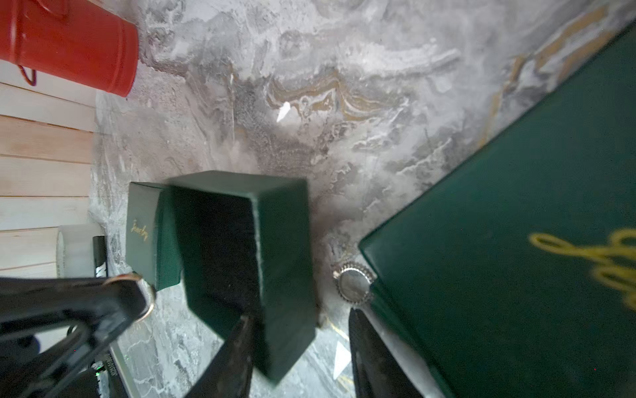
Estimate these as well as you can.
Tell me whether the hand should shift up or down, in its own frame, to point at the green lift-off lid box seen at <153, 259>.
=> Down.
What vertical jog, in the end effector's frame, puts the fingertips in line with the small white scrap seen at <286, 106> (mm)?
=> 73 millimetres up.
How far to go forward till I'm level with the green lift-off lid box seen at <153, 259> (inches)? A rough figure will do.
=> 4 inches.
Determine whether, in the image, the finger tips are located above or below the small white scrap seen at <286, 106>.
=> Below.
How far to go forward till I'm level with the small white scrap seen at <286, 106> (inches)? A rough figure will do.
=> 3 inches.
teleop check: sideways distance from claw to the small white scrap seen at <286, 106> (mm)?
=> 13 millimetres to the left.
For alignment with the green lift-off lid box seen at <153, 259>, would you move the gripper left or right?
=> Left.
